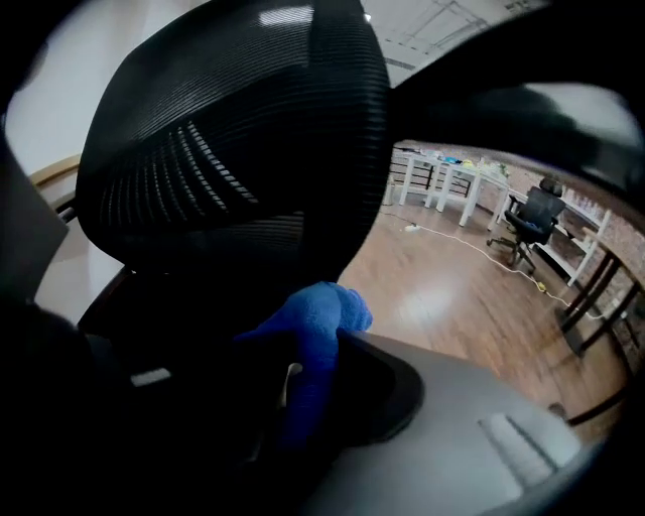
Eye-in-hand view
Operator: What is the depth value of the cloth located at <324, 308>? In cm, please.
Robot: Approximately 10.9 cm
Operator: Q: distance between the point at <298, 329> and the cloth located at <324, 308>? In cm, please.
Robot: Approximately 2.3 cm
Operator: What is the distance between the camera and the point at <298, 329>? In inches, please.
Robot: Approximately 3.9 in
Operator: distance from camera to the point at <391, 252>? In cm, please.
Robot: Approximately 114.3 cm
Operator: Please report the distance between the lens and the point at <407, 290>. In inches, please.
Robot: Approximately 32.8 in
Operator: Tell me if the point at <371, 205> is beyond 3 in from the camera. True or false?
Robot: True
